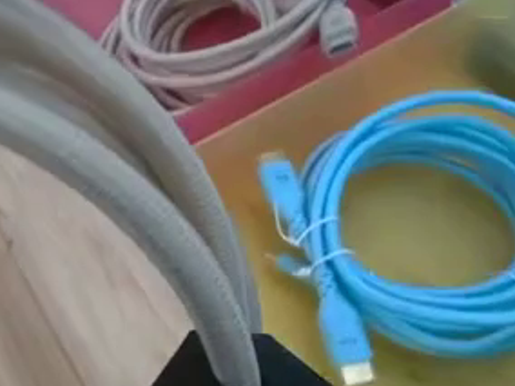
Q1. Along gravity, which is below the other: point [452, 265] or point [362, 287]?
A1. Point [452, 265]

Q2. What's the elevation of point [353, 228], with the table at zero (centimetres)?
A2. 0.0 centimetres

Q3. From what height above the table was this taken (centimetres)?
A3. 29.3 centimetres

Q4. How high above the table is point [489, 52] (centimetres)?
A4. 3.0 centimetres

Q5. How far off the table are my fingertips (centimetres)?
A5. 19.0 centimetres

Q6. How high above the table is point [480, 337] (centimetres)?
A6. 2.8 centimetres

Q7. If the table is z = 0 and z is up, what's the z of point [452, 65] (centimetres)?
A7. 2.8 centimetres

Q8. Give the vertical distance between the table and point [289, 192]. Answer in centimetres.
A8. 4.3 centimetres

